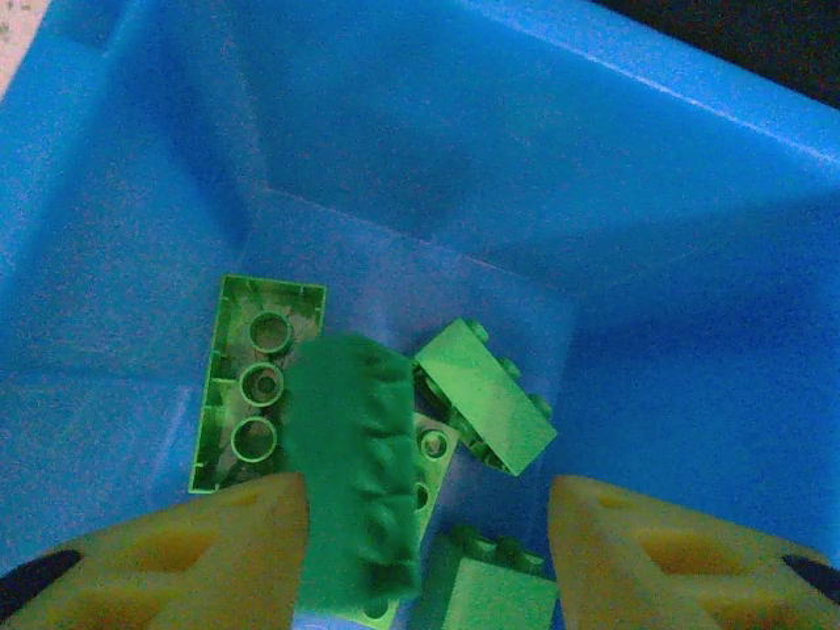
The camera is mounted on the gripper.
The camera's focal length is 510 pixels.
### How long is the green lego seen at column 503, row 425 physically in cm?
4.7

### Depth reading at the green brick seen at column 264, row 315 in cm?
15.3

### How much jaw opening does the green lego seen at column 503, row 425 require in cm?
2.7

